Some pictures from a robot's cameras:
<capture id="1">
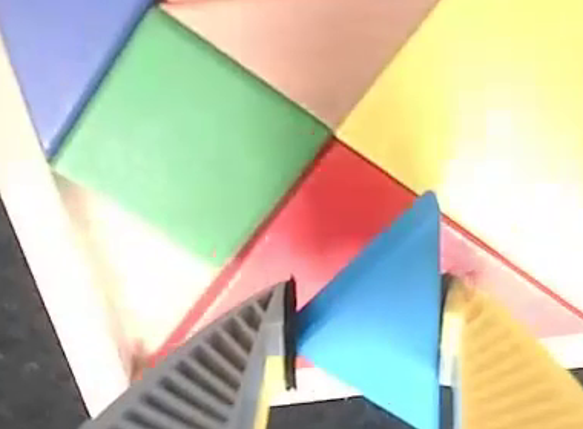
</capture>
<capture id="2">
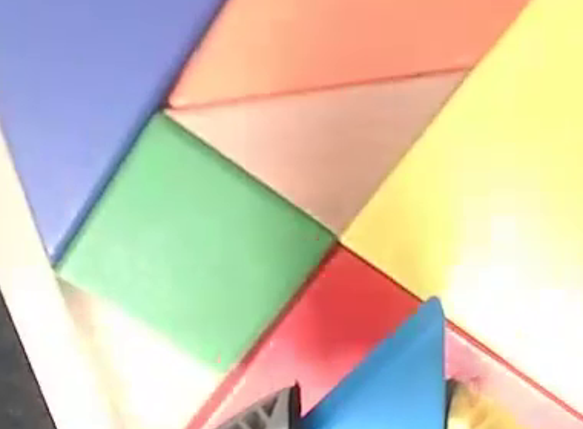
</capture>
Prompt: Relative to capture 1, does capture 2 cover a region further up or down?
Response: up

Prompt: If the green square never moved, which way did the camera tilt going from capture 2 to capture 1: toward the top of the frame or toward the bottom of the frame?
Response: toward the bottom of the frame

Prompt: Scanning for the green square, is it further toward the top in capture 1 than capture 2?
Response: yes

